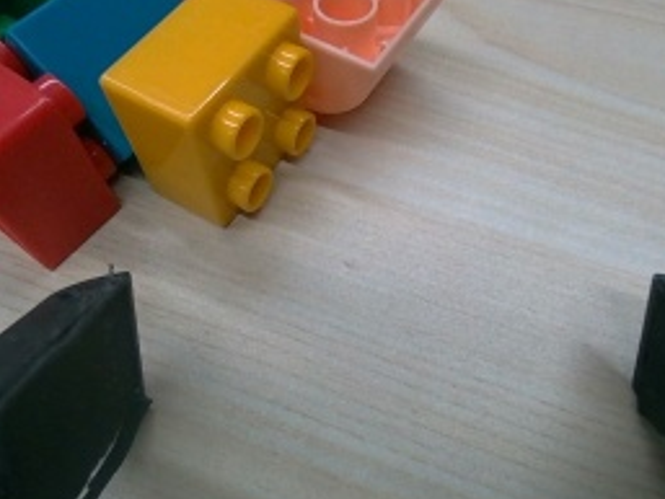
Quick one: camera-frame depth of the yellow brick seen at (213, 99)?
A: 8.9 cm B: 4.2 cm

A: 8.9 cm

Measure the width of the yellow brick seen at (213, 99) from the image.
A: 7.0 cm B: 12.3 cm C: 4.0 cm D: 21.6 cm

C: 4.0 cm

